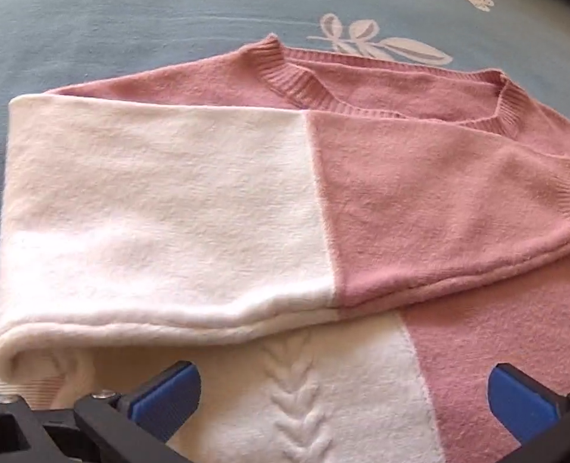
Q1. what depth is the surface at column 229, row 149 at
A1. 21.9 centimeters

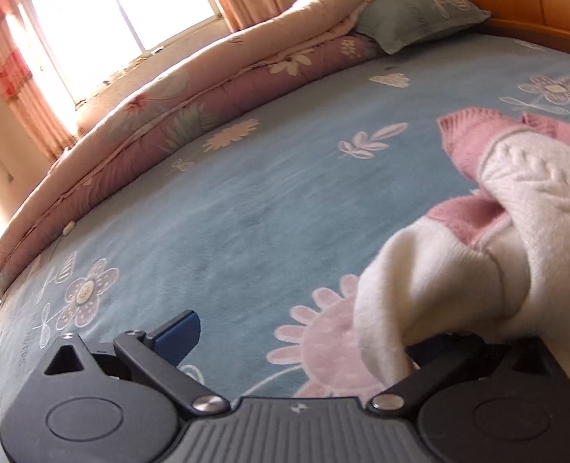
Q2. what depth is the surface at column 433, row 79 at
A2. 52.3 centimeters

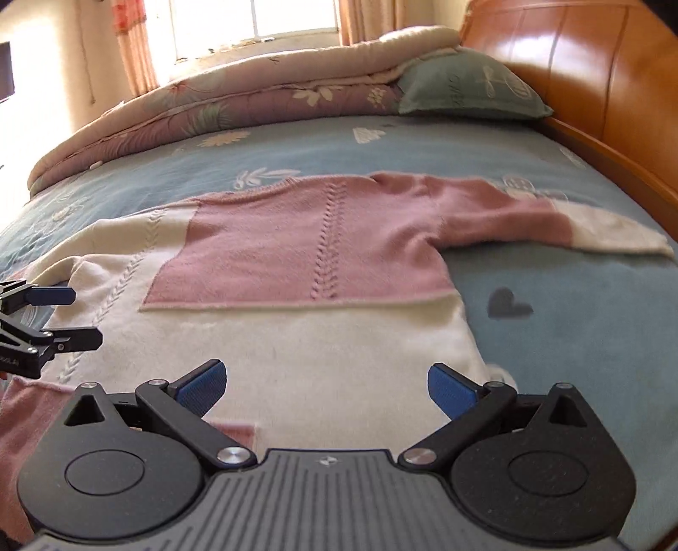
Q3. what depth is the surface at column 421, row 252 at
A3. 26.9 centimeters

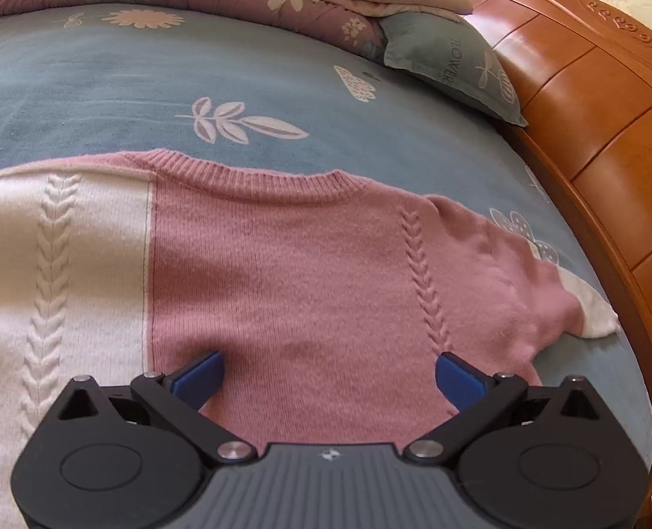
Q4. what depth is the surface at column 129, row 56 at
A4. 28.0 centimeters

